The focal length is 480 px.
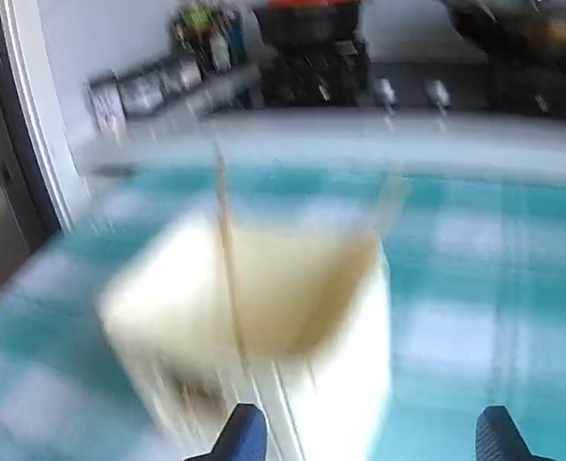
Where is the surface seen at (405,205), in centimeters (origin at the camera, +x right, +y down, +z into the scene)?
(15.2, -3.2, 58.0)

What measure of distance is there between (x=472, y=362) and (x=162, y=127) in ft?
2.25

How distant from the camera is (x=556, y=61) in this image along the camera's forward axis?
0.69 m

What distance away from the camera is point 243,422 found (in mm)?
104

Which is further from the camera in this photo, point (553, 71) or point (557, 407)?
point (553, 71)

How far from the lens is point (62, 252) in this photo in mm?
630

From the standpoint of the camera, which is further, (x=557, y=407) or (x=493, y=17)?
(x=493, y=17)

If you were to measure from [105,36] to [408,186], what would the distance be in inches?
28.35

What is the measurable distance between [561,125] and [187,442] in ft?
2.18

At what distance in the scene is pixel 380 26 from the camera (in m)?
1.10

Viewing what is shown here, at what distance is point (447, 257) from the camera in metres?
0.48

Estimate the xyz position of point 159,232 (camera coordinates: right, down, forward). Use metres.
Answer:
(-0.166, 0.000, 0.624)

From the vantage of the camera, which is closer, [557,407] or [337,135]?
[557,407]

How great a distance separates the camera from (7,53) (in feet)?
2.35

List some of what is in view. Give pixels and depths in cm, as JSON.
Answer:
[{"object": "wok", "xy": [533, 33], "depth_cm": 64.6}, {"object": "black pot", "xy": [312, 18], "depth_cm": 83.3}, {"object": "cream square utensil holder", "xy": [260, 325], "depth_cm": 35.8}]

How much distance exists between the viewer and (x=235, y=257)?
363 mm

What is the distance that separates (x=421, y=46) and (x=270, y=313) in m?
0.96

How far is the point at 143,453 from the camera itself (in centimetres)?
33.1
